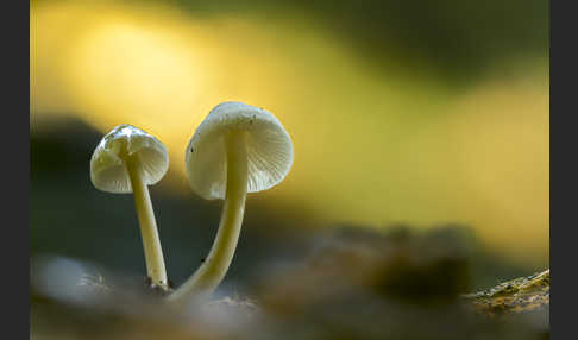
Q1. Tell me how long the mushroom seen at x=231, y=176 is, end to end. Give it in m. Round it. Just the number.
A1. 0.04

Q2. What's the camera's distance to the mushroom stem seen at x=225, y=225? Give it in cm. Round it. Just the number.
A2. 13

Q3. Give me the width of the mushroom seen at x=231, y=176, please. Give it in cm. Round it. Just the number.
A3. 2

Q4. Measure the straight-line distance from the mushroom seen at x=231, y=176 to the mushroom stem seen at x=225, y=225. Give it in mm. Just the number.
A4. 10

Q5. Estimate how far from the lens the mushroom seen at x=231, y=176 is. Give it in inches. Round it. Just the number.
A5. 5

